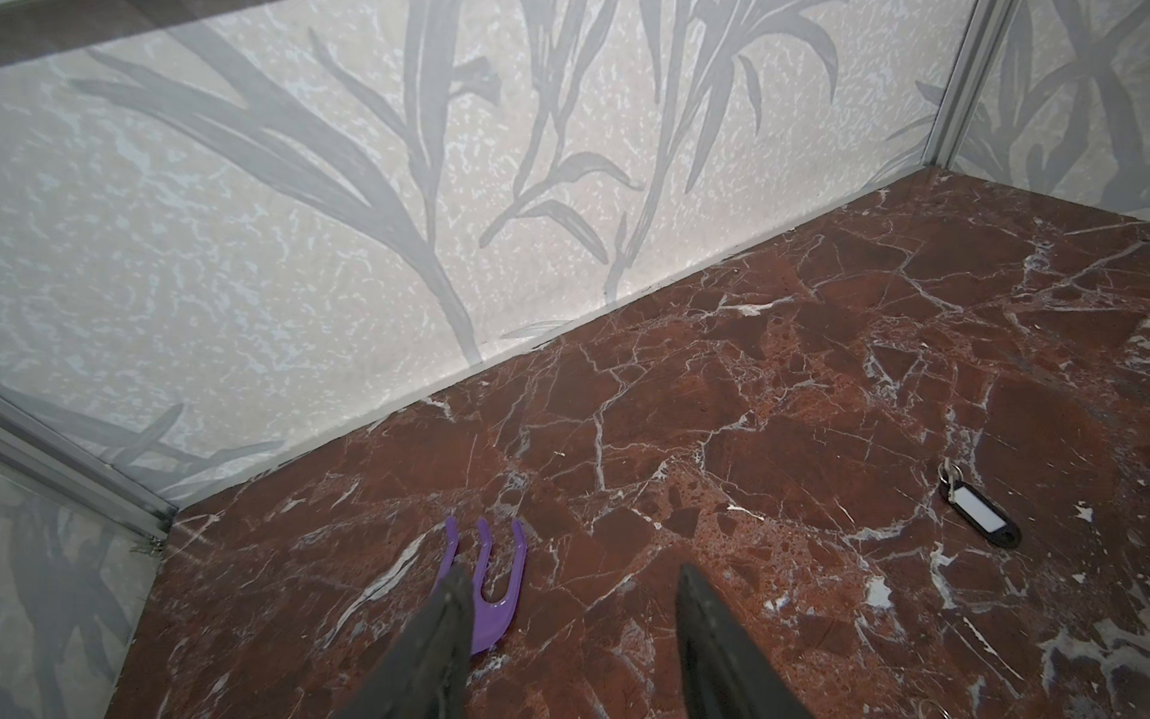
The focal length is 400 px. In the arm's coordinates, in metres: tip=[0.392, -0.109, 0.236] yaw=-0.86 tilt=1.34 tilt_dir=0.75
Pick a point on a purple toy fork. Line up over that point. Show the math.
Purple toy fork: pixel (493, 619)
Where the gripper would land: below the image
Offset right in the image: about -0.099 m
Offset up in the image: about 0.073 m
Image right, in the arm's axes = (cos(yaw), sin(yaw)) = (cos(-0.86), sin(-0.86)) = (0.652, -0.758)
Image up, in the arm's axes = (-sin(yaw), cos(yaw)) = (0.758, 0.652)
Move = offset right * image right + offset up * image up = -0.099 * (0.652, -0.758) + 0.073 * (0.758, 0.652) = (-0.009, 0.123) m
Target = tip + move = (0.392, -0.109) + (-0.009, 0.123) = (0.383, 0.014) m
Length of the move = sqrt((-0.009)^2 + 0.123^2) = 0.123 m
Lined up to begin with (within 0.02 m)? 0.123 >= 0.02, so no
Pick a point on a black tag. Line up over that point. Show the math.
Black tag: pixel (983, 514)
Where the gripper would land: below the image
Offset right in the image: about 0.261 m
Offset up in the image: about 0.110 m
Image right, in the arm's axes = (cos(yaw), sin(yaw)) = (cos(-0.86), sin(-0.86)) = (0.652, -0.758)
Image up, in the arm's axes = (-sin(yaw), cos(yaw)) = (0.758, 0.652)
Move = offset right * image right + offset up * image up = 0.261 * (0.652, -0.758) + 0.110 * (0.758, 0.652) = (0.254, -0.126) m
Target = tip + move = (0.392, -0.109) + (0.254, -0.126) = (0.646, -0.235) m
Length of the move = sqrt(0.254^2 + (-0.126)^2) = 0.284 m
Lined up to begin with (within 0.02 m)? 0.284 >= 0.02, so no
